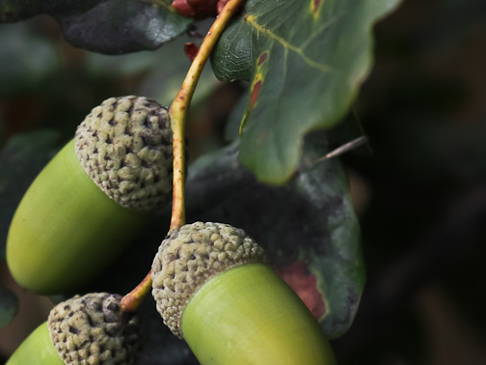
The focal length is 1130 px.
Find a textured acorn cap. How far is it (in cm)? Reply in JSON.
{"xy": [128, 152], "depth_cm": 13.9}
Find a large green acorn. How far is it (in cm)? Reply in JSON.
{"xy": [244, 324], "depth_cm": 12.4}
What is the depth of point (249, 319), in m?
0.12
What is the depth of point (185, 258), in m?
0.13
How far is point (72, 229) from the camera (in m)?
0.14
